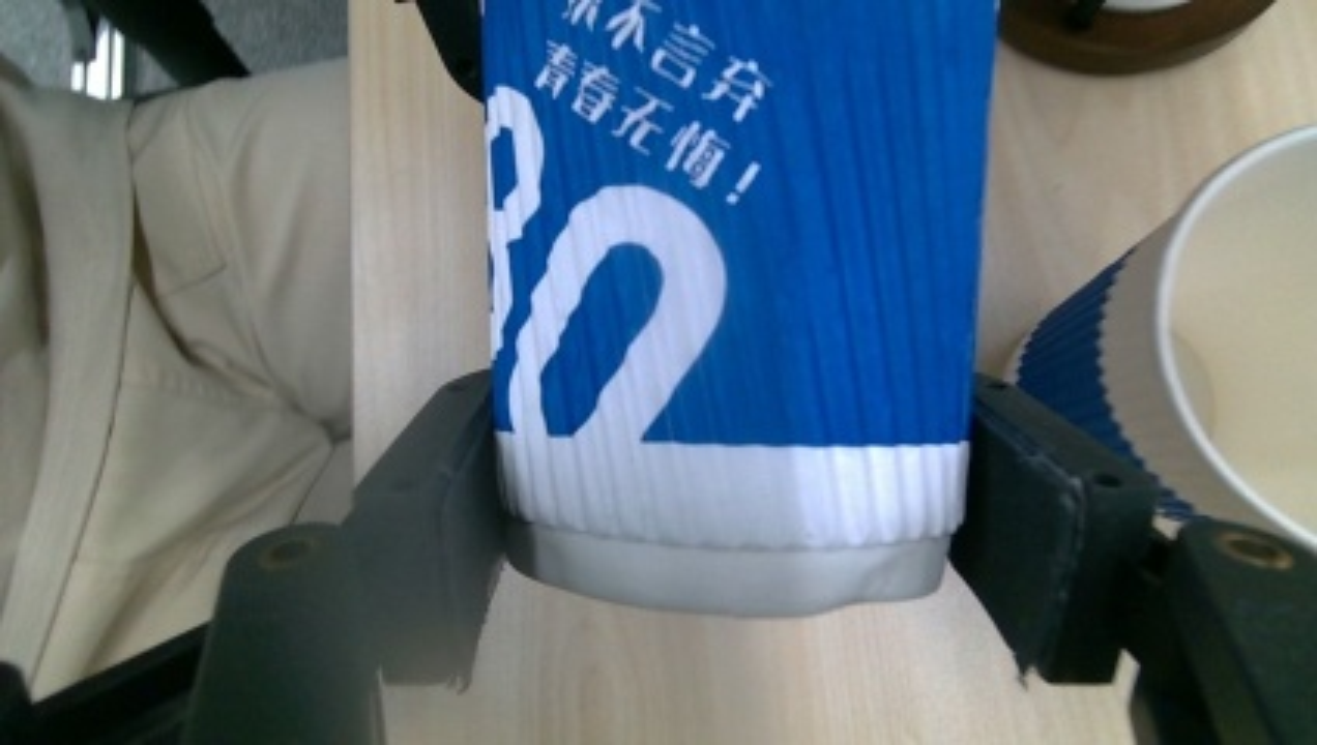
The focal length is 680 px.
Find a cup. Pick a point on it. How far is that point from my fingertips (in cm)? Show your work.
Where the fingertips would meet: at (710, 410), depth ≈ 11.2 cm
Cup: at (737, 144), depth ≈ 6.4 cm
Ahead = object depth − fingertip depth = 6.4 − 11.2 = -4.8 cm
Right of the fingertips ≈ -0.1 cm
Down from the fingertips ≈ -2.8 cm
Distance = √(ahead² + right² + down²) = √((-4.8)² + (-0.1)² + (-2.8)²) = 5.6 cm
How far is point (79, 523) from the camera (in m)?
0.26
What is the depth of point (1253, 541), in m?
0.06
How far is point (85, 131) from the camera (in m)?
0.32
